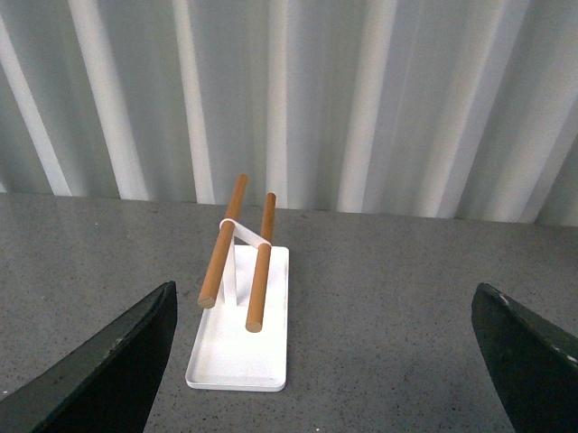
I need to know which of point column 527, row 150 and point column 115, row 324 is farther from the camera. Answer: Point column 527, row 150
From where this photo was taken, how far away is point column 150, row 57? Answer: 57.2 centimetres
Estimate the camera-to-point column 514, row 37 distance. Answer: 52.4 centimetres
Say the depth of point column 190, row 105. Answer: 58.6 centimetres
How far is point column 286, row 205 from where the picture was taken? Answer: 68.2 centimetres
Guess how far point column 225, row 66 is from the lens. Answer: 57.2 centimetres
